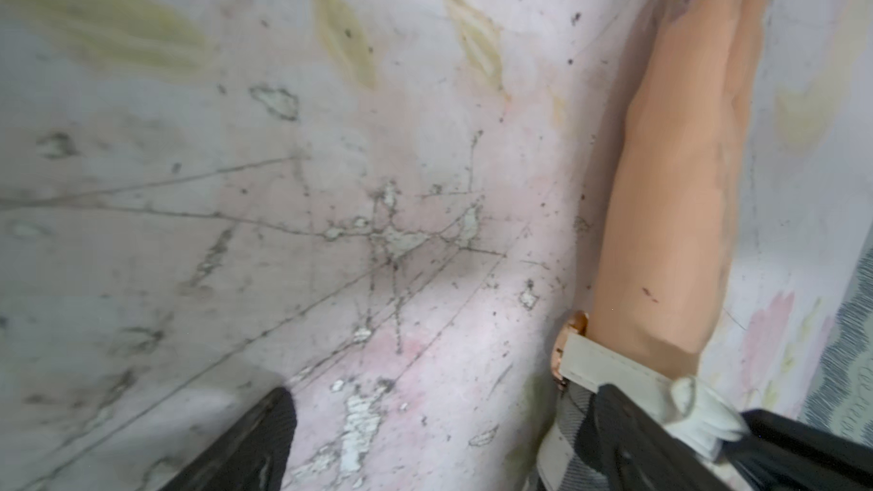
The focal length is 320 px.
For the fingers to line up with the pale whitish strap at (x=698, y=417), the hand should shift 79 mm right.
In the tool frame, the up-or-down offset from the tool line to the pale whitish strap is 8 mm down.
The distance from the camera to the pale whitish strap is 100 mm.
